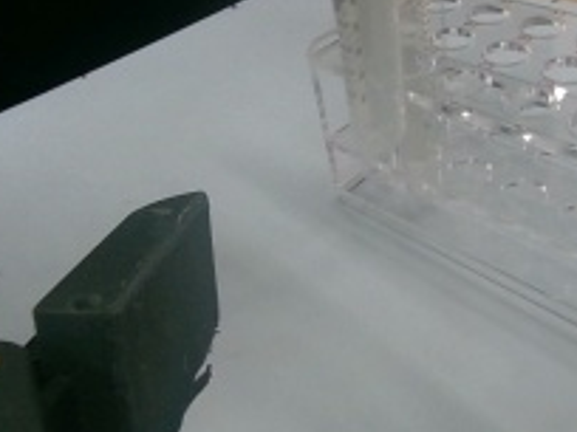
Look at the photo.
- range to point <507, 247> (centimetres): 21.9
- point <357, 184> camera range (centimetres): 27.2
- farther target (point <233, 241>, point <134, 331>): point <233, 241>
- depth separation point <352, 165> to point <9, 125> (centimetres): 12.8
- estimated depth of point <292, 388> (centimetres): 21.0
